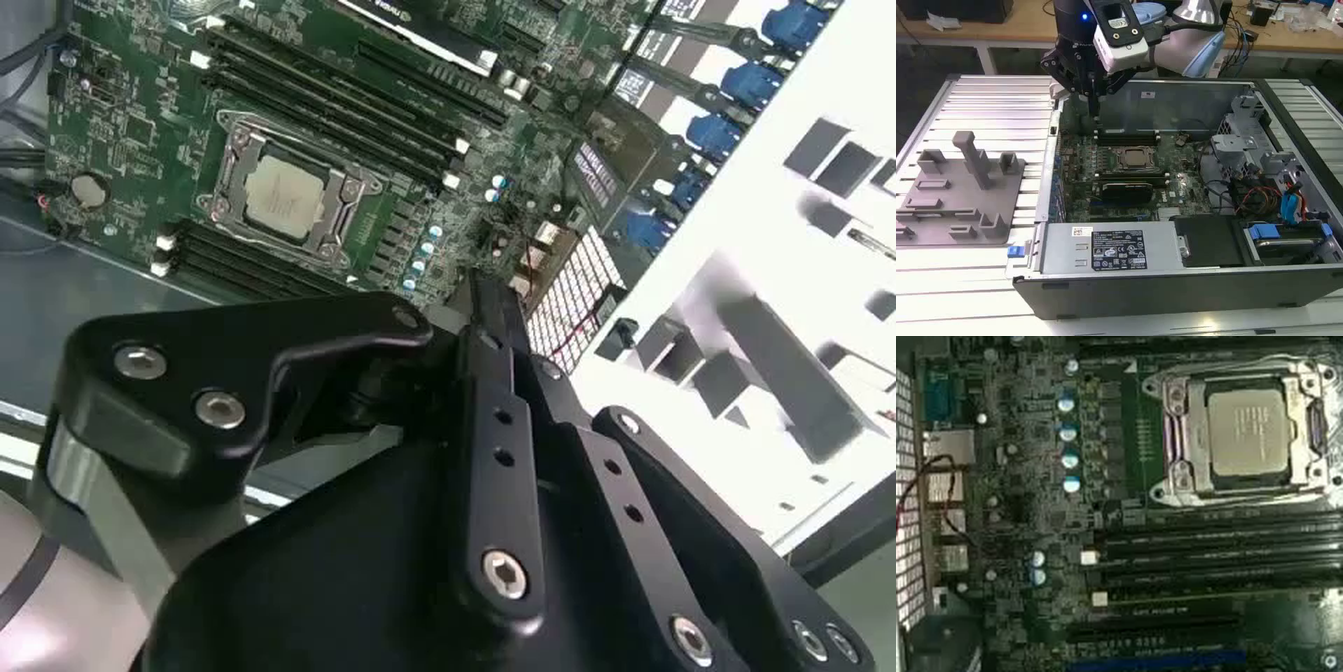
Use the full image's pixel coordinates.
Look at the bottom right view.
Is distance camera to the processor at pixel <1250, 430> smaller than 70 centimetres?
Yes

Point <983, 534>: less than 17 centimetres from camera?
No

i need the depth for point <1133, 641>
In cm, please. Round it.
36 centimetres

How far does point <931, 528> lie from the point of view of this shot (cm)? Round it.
33 centimetres

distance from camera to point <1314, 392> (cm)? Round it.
36 centimetres

